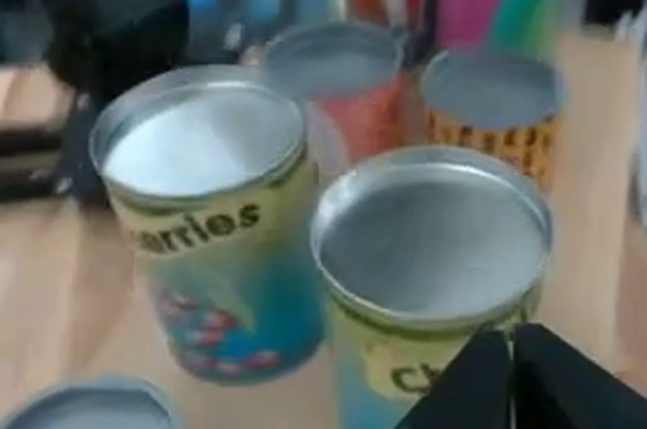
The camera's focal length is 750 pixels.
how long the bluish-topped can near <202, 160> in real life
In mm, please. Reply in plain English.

around 113 mm

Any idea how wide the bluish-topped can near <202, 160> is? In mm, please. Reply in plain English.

Looks like 59 mm.

